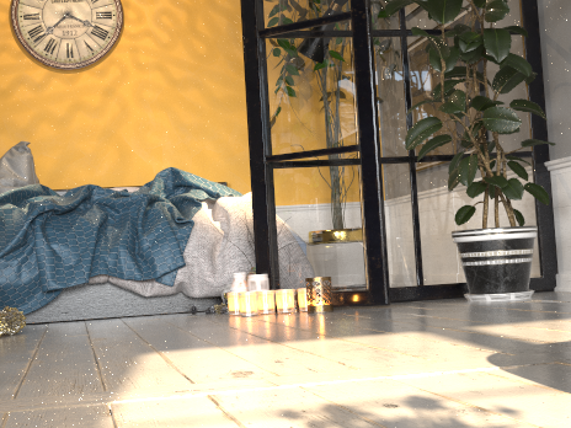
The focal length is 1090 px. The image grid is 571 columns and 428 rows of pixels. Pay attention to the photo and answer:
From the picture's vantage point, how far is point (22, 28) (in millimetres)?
7170

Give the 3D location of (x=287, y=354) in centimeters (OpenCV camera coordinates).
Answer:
(0, 32, 248)

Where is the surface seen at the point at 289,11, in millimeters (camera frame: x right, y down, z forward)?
(19, -871, 4657)

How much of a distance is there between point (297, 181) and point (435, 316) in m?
1.25

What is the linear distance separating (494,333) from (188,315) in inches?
94.1

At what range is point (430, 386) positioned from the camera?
1.73 metres

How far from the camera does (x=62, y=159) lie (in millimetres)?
7214

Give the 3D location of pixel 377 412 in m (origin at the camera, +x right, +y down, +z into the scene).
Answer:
(0.12, 0.27, 1.47)

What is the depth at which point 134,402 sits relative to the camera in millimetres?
1770

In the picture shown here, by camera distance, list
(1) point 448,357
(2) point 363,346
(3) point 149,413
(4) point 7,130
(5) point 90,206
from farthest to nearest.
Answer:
1. (4) point 7,130
2. (5) point 90,206
3. (2) point 363,346
4. (1) point 448,357
5. (3) point 149,413

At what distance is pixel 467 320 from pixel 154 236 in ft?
6.95

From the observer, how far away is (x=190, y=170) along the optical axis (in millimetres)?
7372

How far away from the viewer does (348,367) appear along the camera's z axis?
2.13 metres

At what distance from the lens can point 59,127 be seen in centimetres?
722

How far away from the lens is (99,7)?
7.28 metres

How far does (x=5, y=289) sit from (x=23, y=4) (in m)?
2.90

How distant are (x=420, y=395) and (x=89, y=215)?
372cm

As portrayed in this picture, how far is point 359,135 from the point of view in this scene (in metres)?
4.44

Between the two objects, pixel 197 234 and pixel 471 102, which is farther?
pixel 197 234

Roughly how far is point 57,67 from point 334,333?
4.63 metres

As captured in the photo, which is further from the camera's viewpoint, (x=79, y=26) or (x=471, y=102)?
(x=79, y=26)

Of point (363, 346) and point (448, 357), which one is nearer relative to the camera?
point (448, 357)

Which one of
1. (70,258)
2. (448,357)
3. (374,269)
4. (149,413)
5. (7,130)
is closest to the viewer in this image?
(149,413)
